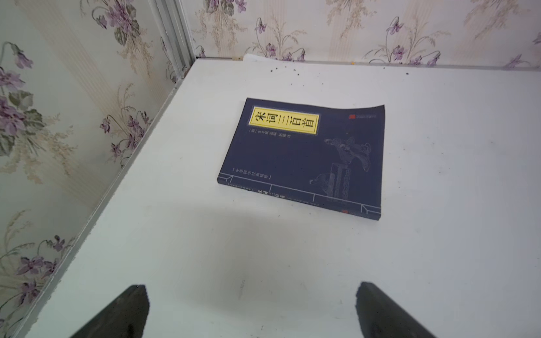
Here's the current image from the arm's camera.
<question>How far from the point at column 205, row 311 is the point at column 297, row 137?
a) 0.204 metres b) 0.410 metres</question>
<answer>a</answer>
<question>How far from the point at column 115, row 91 is the point at column 86, row 134?
a) 0.121 metres b) 0.178 metres c) 0.082 metres d) 0.263 metres</question>
<answer>c</answer>
<question>How far from the point at column 394, row 26 is the point at column 491, row 236?
a) 0.537 metres b) 0.333 metres c) 0.128 metres d) 0.206 metres</question>
<answer>b</answer>
<question>please estimate depth for the point at column 86, row 134
a) 0.462 metres b) 0.285 metres c) 0.176 metres d) 0.108 metres</question>
<answer>b</answer>
<question>Depth reading at the point at column 297, row 137?
a) 0.283 metres b) 0.176 metres c) 0.455 metres d) 0.731 metres</question>
<answer>a</answer>
<question>Which one is farther, camera-wise: the point at column 394, row 26 or the point at column 205, row 311?
a) the point at column 205, row 311 b) the point at column 394, row 26</question>
<answer>b</answer>
<question>Does the point at column 115, row 91 sit beyond the 0.21 metres mark from the camera?
a) No b) Yes</question>
<answer>b</answer>
